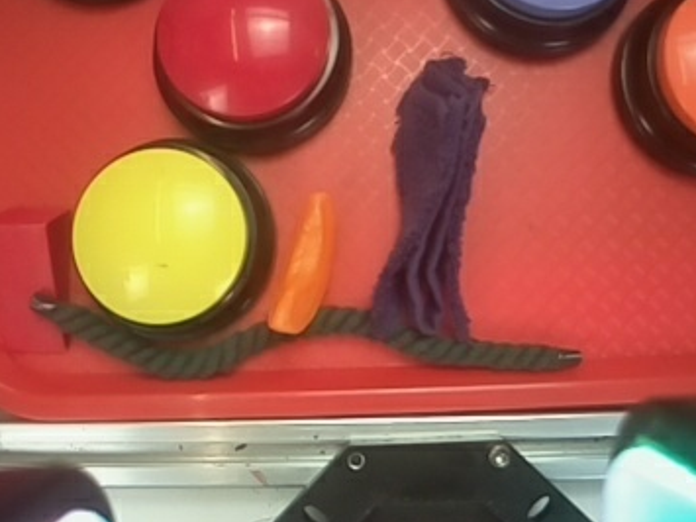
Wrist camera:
- distant one of the dark purple fuzzy folded cloth at (432,203), the point at (34,148): point at (34,148)
- the point at (644,328) depth estimate (m): 0.279
- the red tray at (640,244) camera distance (m): 0.282
- the red block at (28,256) camera range (m): 0.279
